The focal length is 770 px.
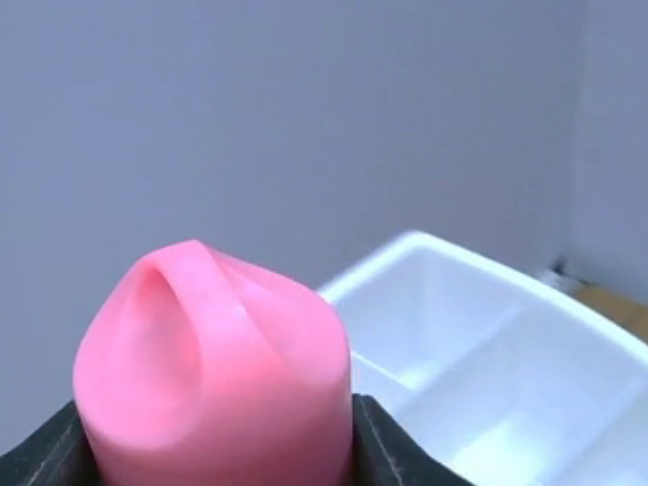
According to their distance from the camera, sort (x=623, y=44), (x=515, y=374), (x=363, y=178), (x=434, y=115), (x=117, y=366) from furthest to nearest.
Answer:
(x=623, y=44) > (x=434, y=115) > (x=363, y=178) > (x=515, y=374) > (x=117, y=366)

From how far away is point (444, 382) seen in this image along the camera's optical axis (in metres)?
0.302

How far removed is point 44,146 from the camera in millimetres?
337

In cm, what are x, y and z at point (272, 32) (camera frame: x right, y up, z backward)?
(-2.8, 11.0, -41.5)

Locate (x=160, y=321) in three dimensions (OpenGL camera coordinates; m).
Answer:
(-0.026, -0.012, -0.118)

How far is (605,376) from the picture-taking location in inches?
10.94

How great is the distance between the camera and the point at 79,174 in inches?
13.93

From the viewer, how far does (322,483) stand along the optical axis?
0.381 feet

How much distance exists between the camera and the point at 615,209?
0.715 m

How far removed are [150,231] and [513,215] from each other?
14.79 inches

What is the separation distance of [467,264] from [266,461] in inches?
8.25

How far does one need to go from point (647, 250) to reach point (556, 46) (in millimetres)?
210

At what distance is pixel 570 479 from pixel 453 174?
350mm

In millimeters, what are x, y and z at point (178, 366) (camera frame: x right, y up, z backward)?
(-22, -18, -112)

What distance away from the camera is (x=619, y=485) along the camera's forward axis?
0.277 m

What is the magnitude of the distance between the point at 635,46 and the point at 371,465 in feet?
1.972

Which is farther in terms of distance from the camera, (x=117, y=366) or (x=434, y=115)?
(x=434, y=115)

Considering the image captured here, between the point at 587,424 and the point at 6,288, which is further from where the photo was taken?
the point at 6,288

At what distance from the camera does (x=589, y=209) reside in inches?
28.89

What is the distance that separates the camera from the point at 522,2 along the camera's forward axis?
0.580 metres

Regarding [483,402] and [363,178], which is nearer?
[483,402]

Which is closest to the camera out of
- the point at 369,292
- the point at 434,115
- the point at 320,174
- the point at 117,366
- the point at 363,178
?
the point at 117,366

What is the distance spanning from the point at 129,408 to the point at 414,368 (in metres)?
0.222
